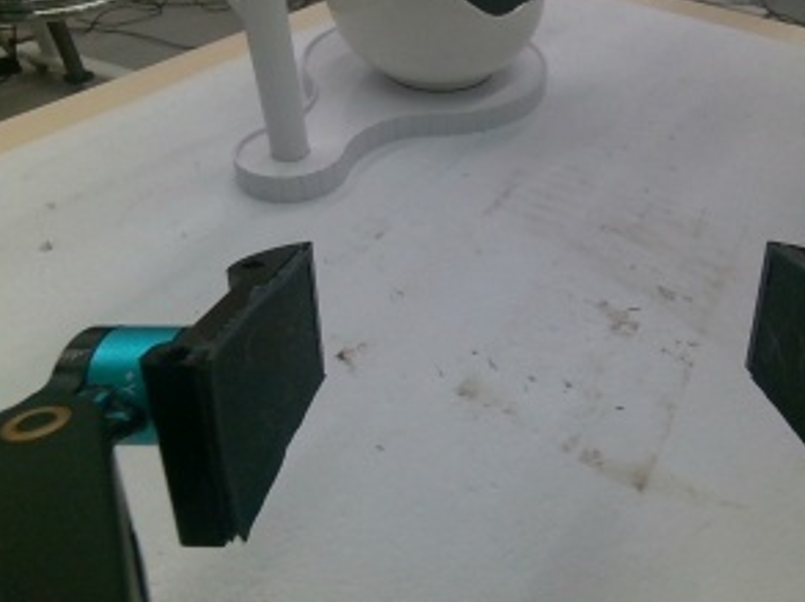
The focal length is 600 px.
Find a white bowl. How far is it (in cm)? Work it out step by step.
Location: (413, 28)
Opposite edges: (328, 0), (520, 48)
Size in the image = sqrt((520 - 328)^2 + (48 - 0)^2) = 198 px
Real size ≈ 11.6 cm
Depth = focal length * real size / size in the image = 600 * 11.6 / 198 = 35.2 cm
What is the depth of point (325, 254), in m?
0.281
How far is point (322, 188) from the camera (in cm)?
31.3
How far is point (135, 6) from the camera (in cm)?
218.5
